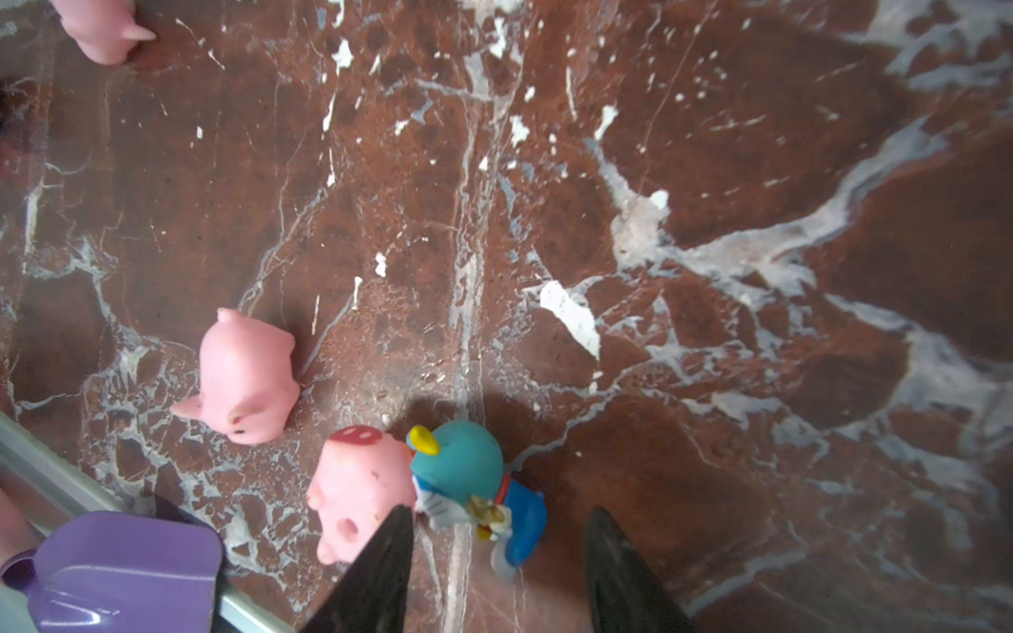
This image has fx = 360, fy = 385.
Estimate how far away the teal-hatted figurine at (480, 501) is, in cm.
10.8
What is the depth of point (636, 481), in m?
0.11
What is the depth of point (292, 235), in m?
0.15
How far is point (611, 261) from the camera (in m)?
0.11
